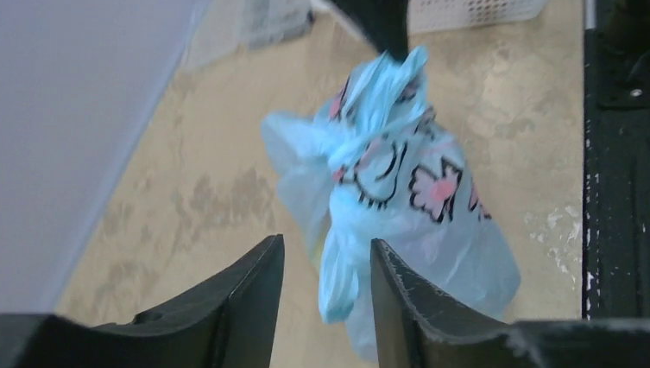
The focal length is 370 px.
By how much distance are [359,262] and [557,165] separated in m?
0.313

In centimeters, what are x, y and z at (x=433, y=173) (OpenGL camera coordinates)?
(6.9, 0.7, -23.1)

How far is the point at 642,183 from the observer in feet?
1.202

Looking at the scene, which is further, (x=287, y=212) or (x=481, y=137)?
(x=287, y=212)

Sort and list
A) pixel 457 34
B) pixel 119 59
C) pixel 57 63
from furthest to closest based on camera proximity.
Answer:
pixel 119 59 > pixel 57 63 > pixel 457 34

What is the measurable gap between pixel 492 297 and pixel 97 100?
693mm

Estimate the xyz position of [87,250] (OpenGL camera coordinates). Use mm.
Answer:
(-381, -108, -613)

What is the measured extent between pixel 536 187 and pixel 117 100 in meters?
0.700

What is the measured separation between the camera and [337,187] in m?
0.233

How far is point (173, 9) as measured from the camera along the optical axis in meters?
0.787

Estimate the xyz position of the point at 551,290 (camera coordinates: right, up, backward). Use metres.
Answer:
(0.229, -0.108, -0.360)

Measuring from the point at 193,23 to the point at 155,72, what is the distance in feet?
0.459

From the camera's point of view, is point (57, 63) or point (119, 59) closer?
point (57, 63)

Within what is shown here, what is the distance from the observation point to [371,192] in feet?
0.717

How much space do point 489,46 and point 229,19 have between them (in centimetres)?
51.0

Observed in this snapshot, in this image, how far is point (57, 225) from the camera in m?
0.620

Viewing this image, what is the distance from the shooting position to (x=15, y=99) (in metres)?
0.556

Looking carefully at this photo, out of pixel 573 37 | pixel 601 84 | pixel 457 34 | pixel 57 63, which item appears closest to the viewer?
pixel 601 84

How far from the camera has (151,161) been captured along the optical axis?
2.147 ft

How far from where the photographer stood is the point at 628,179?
14.66 inches

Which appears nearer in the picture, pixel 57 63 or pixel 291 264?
pixel 291 264

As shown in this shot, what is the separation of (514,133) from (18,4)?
705 millimetres

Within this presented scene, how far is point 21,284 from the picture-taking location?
0.580 metres
